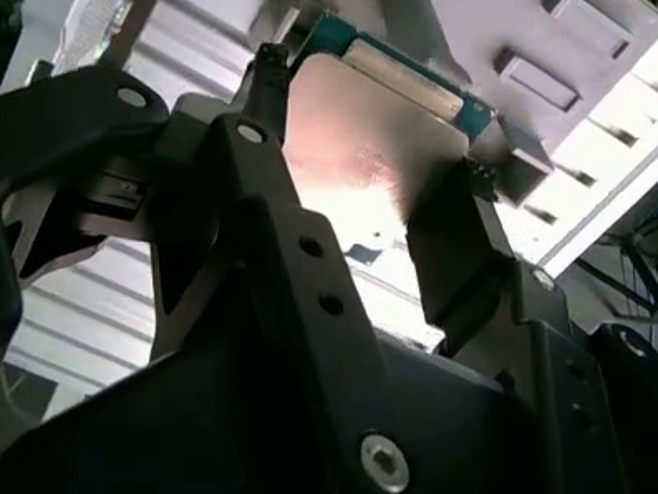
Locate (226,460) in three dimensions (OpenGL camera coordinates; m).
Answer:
(-0.010, -0.021, -0.066)

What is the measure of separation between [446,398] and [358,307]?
17 millimetres

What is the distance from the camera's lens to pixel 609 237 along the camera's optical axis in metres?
1.427

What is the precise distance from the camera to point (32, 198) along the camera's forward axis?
0.280ft

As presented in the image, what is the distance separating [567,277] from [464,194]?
1613 mm

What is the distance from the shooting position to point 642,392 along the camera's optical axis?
0.344ft

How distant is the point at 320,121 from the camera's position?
140mm

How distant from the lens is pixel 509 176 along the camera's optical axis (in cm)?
44.9

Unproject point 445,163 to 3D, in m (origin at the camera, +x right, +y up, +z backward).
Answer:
(0.026, 0.019, -0.148)

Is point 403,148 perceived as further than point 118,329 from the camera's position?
No

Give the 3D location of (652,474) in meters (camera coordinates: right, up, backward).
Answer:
(0.047, -0.033, -0.099)

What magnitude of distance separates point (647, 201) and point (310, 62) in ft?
5.049

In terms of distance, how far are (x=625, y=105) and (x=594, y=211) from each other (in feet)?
0.285

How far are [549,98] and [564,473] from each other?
0.379 meters

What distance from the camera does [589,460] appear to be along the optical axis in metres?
0.080

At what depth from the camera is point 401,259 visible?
51.8cm

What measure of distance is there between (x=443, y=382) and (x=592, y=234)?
457mm

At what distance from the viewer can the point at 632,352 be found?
0.365 ft

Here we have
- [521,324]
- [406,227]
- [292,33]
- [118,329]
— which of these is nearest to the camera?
[521,324]

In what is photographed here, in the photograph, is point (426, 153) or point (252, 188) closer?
point (252, 188)

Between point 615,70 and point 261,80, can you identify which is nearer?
point 261,80

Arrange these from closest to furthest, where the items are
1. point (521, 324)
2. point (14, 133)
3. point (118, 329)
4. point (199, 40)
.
point (14, 133) < point (521, 324) < point (199, 40) < point (118, 329)

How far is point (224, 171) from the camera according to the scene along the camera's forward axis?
0.325 ft
